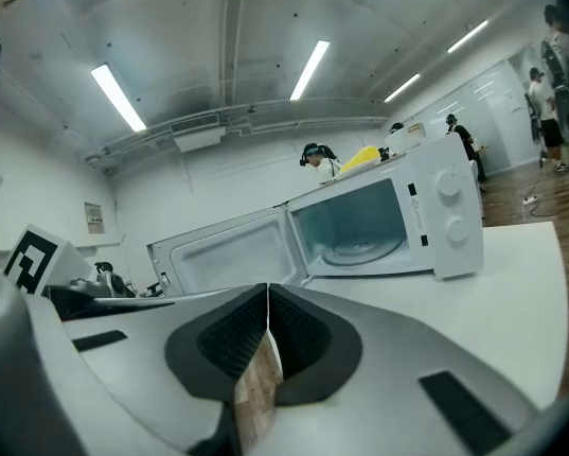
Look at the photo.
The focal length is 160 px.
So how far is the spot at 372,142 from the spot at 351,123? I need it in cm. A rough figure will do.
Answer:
Close to 95 cm.
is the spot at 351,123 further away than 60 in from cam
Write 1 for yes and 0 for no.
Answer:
1
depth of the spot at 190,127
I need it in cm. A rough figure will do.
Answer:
Approximately 226 cm.
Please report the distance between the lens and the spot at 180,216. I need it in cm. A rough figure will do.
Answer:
Roughly 283 cm from the viewpoint.
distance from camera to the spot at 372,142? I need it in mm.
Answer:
Its depth is about 4218 mm.
